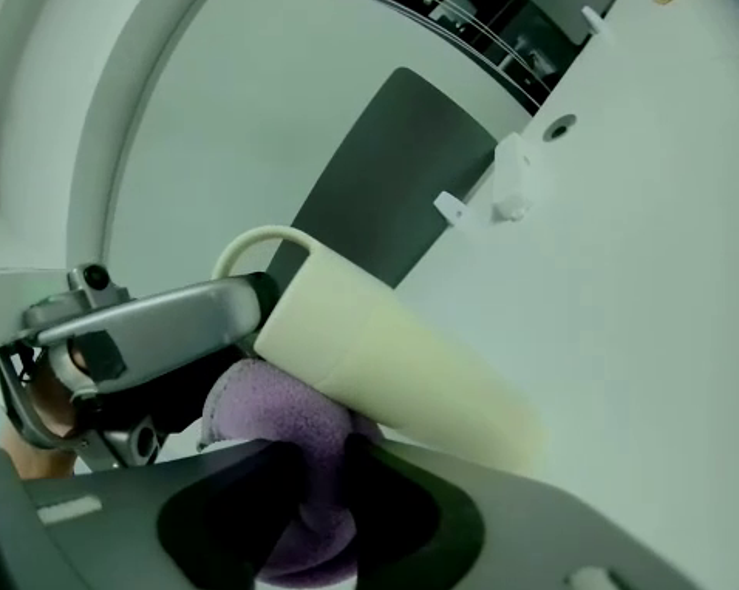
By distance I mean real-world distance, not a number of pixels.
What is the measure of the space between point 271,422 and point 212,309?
0.170ft

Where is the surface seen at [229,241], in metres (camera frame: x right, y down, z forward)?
(-0.418, -0.174, 0.632)

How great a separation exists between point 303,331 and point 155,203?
0.890 meters

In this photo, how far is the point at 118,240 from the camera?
58.6 centimetres

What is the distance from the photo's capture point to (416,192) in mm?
434

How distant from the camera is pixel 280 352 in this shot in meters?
0.082

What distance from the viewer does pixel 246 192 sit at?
58.7 cm

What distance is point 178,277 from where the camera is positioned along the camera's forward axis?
26.03 inches

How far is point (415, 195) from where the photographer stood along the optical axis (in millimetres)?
436

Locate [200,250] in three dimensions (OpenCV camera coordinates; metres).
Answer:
(-0.536, -0.158, 0.635)

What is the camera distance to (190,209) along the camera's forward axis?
1.921 feet

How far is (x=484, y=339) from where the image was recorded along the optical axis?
9.15 inches

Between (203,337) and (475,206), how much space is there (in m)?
0.471

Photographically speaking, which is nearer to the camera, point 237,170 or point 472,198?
point 472,198

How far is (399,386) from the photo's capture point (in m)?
0.082

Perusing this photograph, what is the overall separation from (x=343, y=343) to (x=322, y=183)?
1.363 feet

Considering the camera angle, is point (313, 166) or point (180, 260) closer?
point (313, 166)

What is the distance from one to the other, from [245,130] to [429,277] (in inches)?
24.09

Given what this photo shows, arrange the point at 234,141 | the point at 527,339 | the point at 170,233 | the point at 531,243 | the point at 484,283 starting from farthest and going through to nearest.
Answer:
the point at 170,233, the point at 234,141, the point at 484,283, the point at 531,243, the point at 527,339

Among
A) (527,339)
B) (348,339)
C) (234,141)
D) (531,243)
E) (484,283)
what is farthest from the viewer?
(234,141)

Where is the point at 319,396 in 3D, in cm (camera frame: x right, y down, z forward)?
(-2.0, 4.2, 8.9)

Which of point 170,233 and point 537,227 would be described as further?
point 170,233

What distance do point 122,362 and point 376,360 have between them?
0.303 ft
